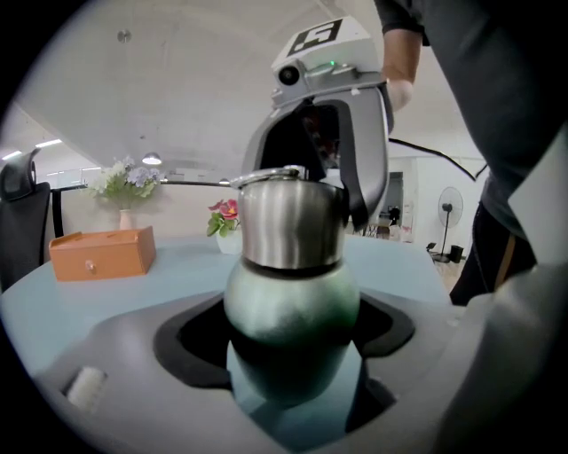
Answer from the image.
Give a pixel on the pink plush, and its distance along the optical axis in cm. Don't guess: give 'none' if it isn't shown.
none
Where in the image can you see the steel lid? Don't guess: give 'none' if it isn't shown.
(290, 222)
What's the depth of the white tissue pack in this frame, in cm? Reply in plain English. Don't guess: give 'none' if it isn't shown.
none
